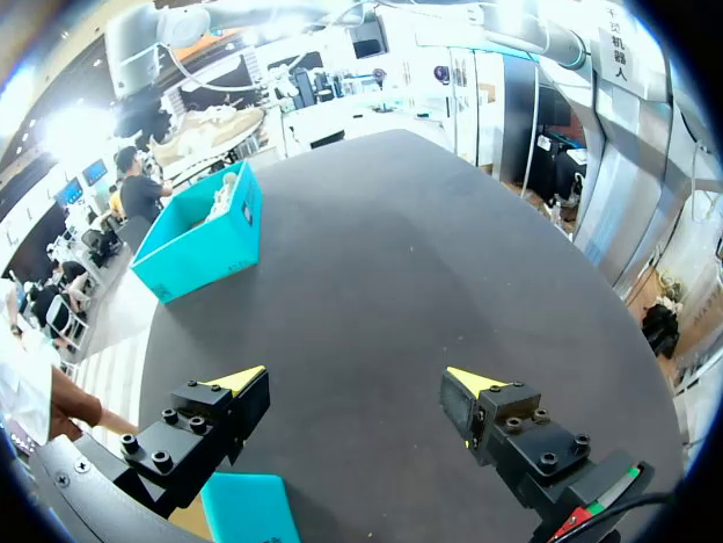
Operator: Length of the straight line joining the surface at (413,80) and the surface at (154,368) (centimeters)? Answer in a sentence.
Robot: A string stretched from the surface at (413,80) to the surface at (154,368) would measure 528.5cm.
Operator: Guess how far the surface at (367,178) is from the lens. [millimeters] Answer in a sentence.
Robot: The z-distance from the camera to the surface at (367,178) is 665mm.
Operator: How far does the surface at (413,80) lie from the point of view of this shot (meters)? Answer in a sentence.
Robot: Along the camera's viewing axis, the surface at (413,80) is 3.612m out.
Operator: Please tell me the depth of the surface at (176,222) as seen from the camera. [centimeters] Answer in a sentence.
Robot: The distance from the camera to the surface at (176,222) is 61.9cm.
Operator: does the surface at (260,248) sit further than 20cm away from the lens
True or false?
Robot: True.
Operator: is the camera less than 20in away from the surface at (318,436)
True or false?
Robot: True.
